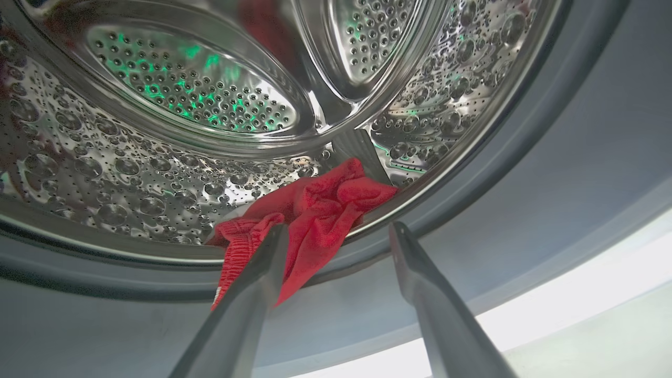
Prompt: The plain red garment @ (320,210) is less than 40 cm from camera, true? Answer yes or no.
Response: yes

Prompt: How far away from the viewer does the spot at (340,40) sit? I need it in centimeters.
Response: about 31.8 cm

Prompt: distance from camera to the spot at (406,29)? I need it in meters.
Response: about 0.309 m

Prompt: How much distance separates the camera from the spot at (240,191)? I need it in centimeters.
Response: about 36.1 cm

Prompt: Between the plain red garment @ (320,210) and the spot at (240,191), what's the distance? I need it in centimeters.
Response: about 18.6 cm

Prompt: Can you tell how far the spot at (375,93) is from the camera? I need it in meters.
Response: about 0.368 m

